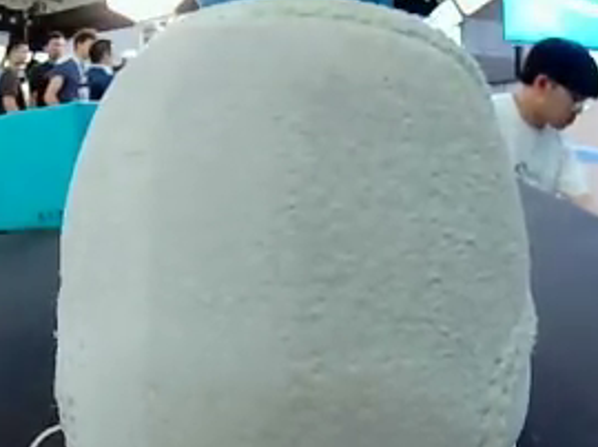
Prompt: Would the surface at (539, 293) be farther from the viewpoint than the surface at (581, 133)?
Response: no

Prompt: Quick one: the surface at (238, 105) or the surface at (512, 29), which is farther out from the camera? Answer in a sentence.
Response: It would be the surface at (512, 29).

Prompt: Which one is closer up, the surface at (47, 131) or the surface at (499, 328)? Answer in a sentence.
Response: The surface at (499, 328) is closest.

